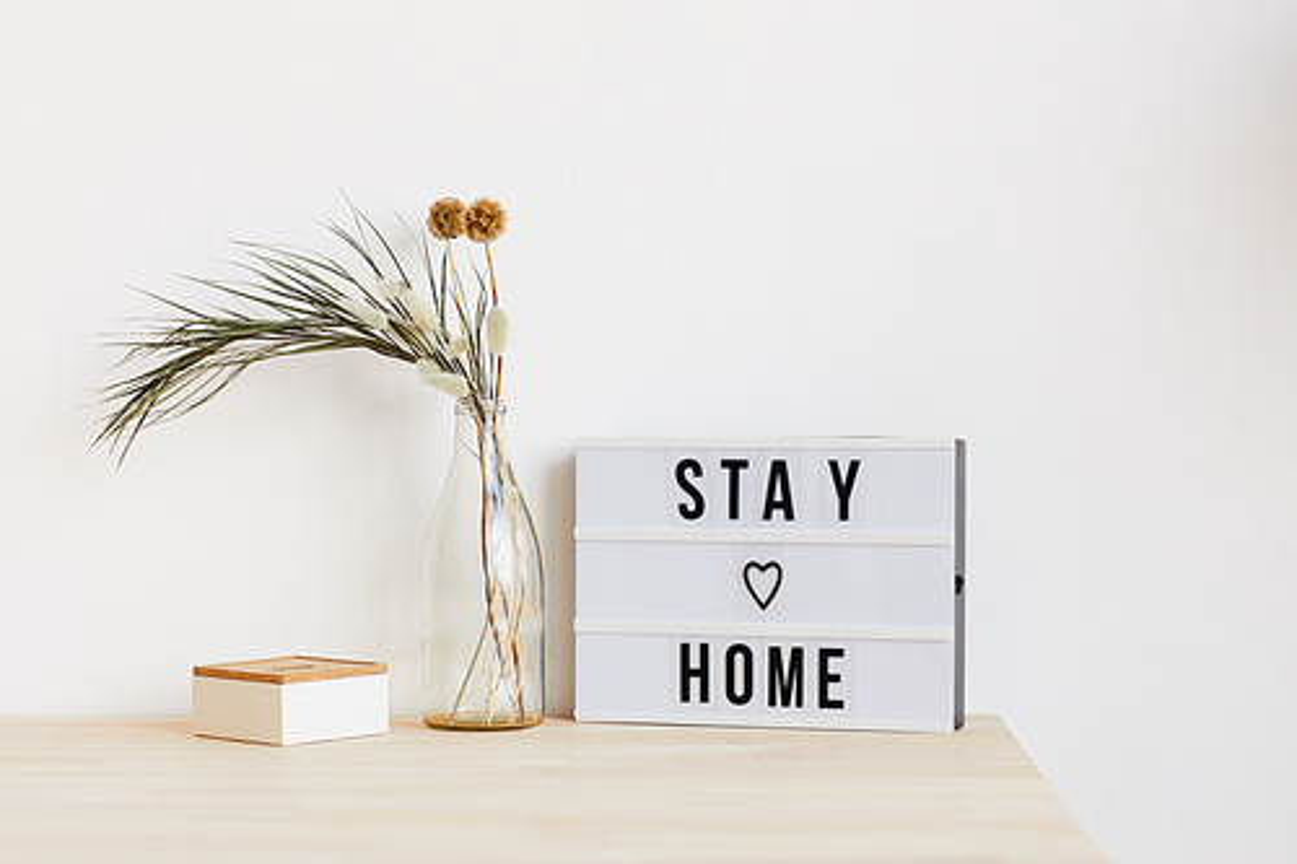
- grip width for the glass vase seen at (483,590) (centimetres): 9
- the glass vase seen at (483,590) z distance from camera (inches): 58
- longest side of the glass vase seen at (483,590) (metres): 0.25
